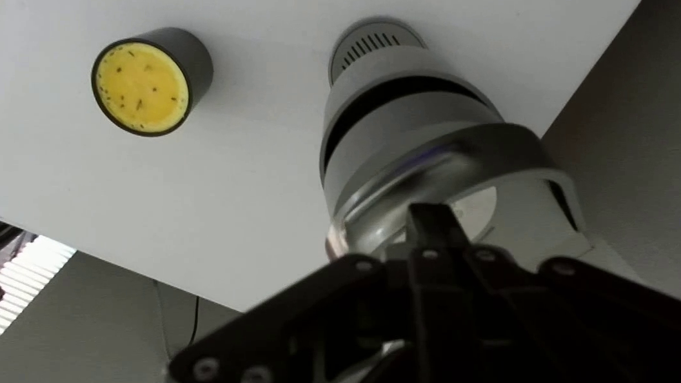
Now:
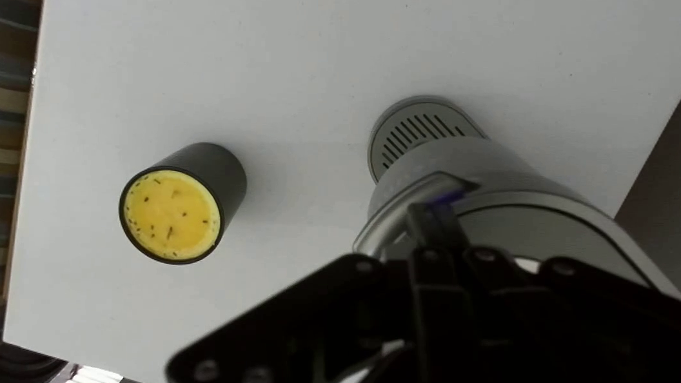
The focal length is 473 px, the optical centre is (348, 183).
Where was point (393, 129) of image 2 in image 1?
[354, 43]
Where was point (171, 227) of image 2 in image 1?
[140, 100]
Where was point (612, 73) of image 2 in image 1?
[554, 18]
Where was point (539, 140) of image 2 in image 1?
[482, 70]
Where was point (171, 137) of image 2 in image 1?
[143, 18]
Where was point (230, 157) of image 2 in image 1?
[199, 45]
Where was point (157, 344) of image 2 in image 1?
[111, 219]
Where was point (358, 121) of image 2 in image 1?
[325, 29]
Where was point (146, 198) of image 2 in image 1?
[119, 69]
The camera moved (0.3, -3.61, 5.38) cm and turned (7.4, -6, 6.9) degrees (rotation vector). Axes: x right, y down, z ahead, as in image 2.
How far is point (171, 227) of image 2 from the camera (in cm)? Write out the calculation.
Match in image 1: (140, 100)
Lens distortion: small
With the camera's turn undone = (140, 100) rotated by (-7.4, 6, -6.9) degrees = (194, 185)
Parallax in y = 185 - 227 = -42 px
Pixels from centre = 185 - 183 = 2 px
Depth = (focal length · move down - pixels from centre · move ahead) / parallax = (473 · (-3.61) - 2 · 5.38) / (-42) = (-1707.53 - 10.76) / (-42) = -1718.29 / (-42) = 40.9 cm
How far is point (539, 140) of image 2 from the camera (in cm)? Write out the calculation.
Match in image 1: (482, 70)
Lens distortion: small
With the camera's turn undone = (482, 70) rotated by (-7.4, 6, -6.9) degrees = (522, 112)
Parallax in y = 112 - 140 = -28 px
Pixels from centre = 112 - 183 = -71 px
Depth = (focal length · move down - pixels from centre · move ahead) / parallax = (473 · (-3.61) - (-71) · 5.38) / (-28) = (-1707.53 - (-381.98)) / (-28) = -1325.55 / (-28) = 47.3 cm
